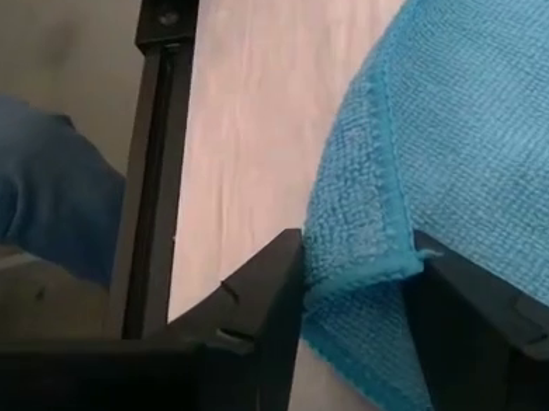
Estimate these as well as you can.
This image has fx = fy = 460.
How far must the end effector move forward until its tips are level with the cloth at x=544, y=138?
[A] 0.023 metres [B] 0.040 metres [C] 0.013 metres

[C] 0.013 metres

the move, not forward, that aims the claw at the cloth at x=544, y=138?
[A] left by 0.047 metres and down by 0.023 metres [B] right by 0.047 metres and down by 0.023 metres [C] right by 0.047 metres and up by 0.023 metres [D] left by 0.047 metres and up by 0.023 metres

[C] right by 0.047 metres and up by 0.023 metres

